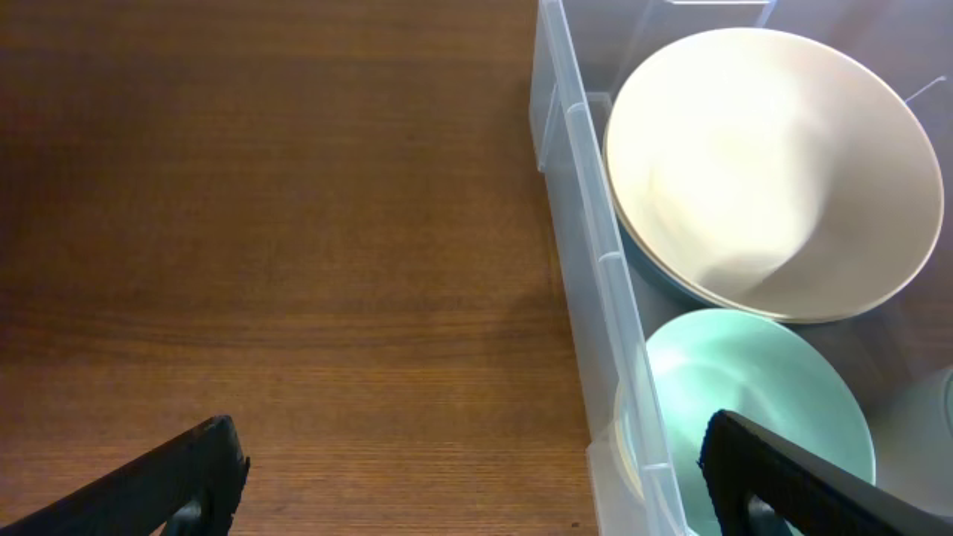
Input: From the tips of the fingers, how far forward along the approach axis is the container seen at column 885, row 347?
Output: ~20.4 centimeters
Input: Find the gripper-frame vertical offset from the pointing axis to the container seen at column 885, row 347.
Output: down: 12.2 centimeters
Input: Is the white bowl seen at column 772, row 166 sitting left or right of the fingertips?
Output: right
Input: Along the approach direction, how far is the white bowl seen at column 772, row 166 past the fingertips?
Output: ~27.6 centimeters
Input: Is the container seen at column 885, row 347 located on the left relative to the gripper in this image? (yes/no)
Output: no
